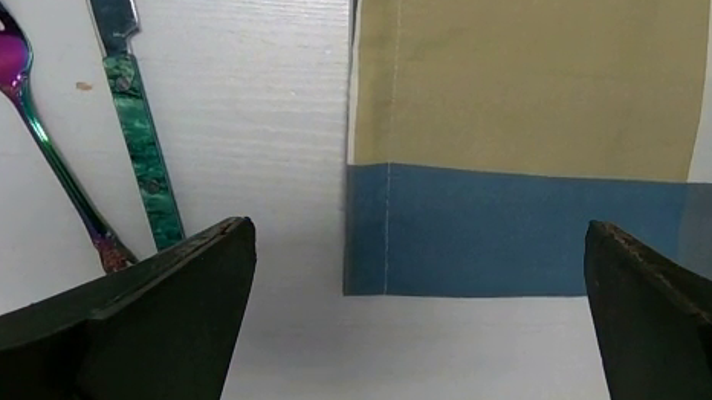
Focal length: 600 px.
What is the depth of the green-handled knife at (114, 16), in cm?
25.1
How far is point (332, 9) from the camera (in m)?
0.272
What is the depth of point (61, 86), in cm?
25.5
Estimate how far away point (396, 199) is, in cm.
29.3
